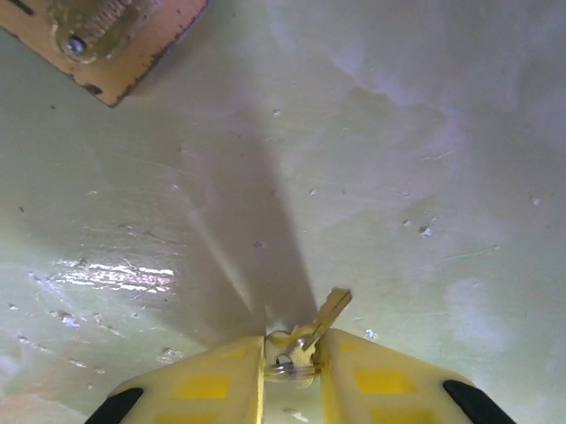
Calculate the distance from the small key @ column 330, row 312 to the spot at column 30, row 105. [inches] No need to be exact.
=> 3
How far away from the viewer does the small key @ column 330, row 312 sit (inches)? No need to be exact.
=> 4
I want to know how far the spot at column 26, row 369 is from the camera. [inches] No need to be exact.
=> 4
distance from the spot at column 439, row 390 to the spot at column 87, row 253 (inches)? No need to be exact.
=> 3
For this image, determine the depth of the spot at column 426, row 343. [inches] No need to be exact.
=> 4
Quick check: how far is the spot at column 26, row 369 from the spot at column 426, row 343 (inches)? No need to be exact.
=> 4
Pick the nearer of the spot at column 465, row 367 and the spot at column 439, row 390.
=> spot at column 439, row 390
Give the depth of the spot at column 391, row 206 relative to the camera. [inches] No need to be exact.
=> 3
